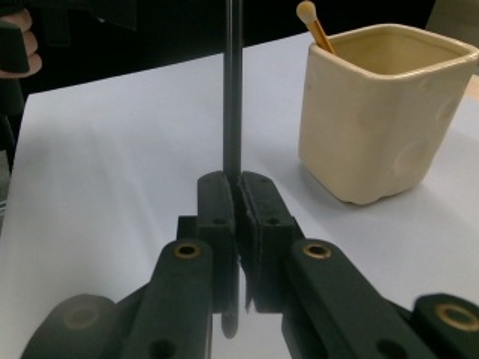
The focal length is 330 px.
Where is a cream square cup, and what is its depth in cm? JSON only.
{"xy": [385, 87], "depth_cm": 18.5}
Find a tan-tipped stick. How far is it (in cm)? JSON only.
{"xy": [321, 39], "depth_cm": 22.8}
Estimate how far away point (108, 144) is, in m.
0.364
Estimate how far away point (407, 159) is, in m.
0.227
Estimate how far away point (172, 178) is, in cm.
30.6
